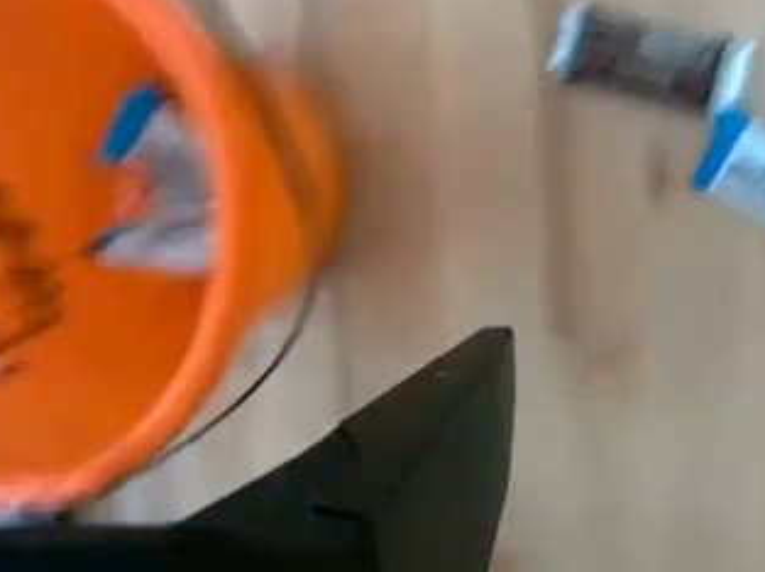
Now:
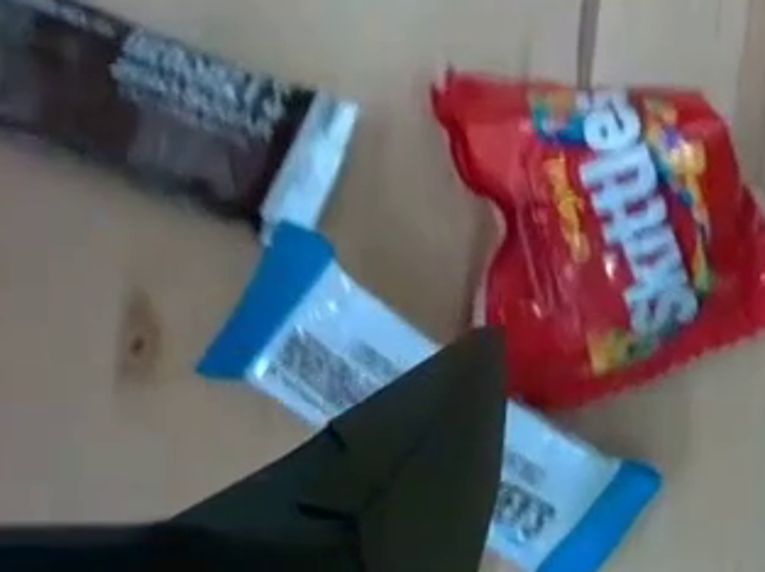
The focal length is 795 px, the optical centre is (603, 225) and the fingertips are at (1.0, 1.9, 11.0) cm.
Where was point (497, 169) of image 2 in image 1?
out of view
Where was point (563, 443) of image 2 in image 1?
out of view
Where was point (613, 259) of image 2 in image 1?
out of view
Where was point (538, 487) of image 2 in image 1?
out of view
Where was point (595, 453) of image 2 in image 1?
out of view
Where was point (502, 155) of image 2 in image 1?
out of view
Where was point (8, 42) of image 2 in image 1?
[592, 46]
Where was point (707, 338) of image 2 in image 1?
out of view
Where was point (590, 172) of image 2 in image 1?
out of view
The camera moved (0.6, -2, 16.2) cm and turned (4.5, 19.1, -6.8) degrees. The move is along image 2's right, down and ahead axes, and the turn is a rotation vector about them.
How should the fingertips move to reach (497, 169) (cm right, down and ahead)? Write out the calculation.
In image 1: out of view, so can't triangulate
Estimated depth ≈ 14.7 cm
Right of the camera = (x - centre x) * depth / focal length = (497 - 603) * 14.7 / 795 = -2.0 cm
Down from the camera = (y - centre y) * depth / focal length = (169 - 225) * 14.7 / 795 = -1.0 cm
Offset = (right, down, depth) - fingertips = (-2.0, -1.0, 14.7) - (1.0, 1.9, 11.0) = (-3.0, -2.9, 3.7) cm
Between the fingers? no
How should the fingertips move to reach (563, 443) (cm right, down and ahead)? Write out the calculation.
In image 1: out of view, so can't triangulate
Estimated depth ≈ 15.4 cm
Right of the camera = (x - centre x) * depth / focal length = (563 - 603) * 15.4 / 795 = -0.8 cm
Down from the camera = (y - centre y) * depth / focal length = (443 - 225) * 15.4 / 795 = 4.2 cm
Offset = (right, down, depth) - fingertips = (-0.8, 4.2, 15.4) - (1.0, 1.9, 11.0) = (-1.8, 2.3, 4.4) cm
Between the fingers? no
